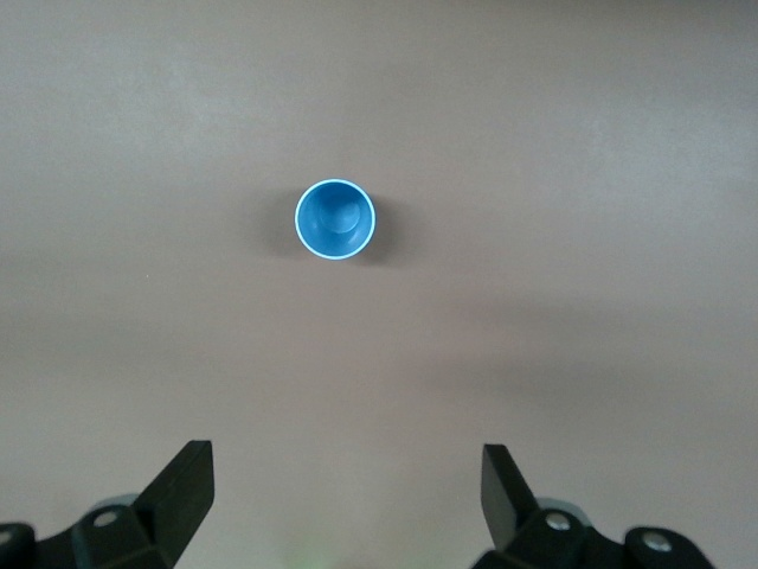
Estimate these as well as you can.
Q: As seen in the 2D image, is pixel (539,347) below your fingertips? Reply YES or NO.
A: NO
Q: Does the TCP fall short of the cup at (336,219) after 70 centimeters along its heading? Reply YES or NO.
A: NO
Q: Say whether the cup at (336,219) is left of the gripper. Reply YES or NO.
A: YES
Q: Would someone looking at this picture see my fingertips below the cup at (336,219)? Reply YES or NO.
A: YES
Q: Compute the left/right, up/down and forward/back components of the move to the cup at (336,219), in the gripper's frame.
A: left by 3.9 centimeters; up by 9.4 centimeters; forward by 40.0 centimeters
